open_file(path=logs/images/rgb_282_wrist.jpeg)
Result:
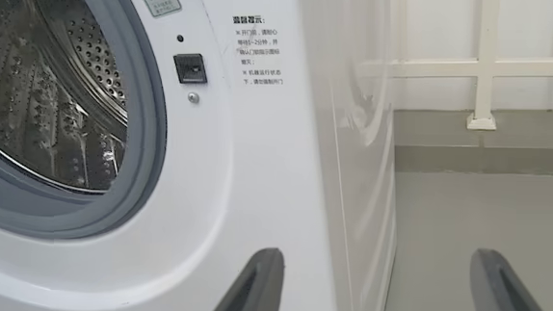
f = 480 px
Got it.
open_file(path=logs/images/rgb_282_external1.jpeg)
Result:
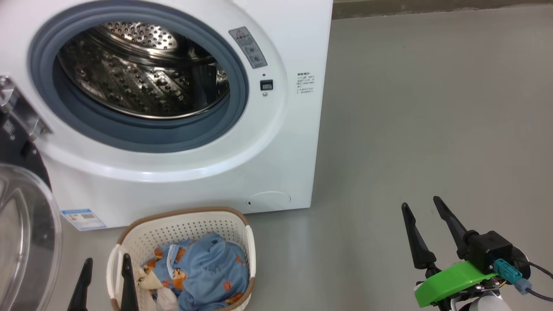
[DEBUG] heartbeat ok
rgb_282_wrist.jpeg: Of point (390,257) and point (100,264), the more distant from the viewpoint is point (390,257).
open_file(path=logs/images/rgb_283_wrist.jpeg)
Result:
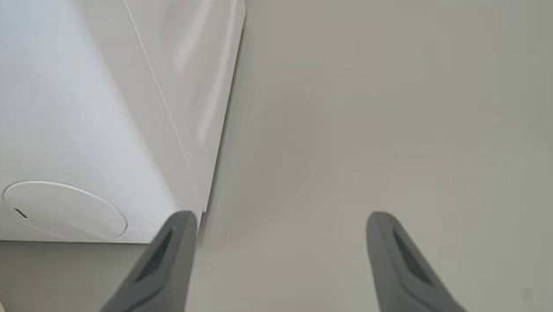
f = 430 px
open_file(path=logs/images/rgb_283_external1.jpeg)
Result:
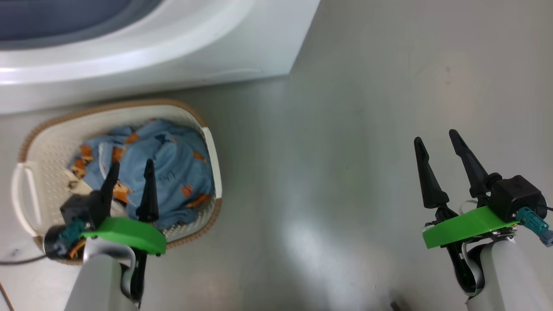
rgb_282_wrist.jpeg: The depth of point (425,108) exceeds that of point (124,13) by 33.0 inches.
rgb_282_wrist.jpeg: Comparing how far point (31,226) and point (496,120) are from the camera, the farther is point (496,120).
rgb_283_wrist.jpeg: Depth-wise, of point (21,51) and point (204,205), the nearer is point (21,51).
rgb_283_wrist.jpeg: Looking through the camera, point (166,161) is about 13.0 inches away.
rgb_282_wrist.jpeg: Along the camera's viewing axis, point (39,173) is 22.5 inches out.
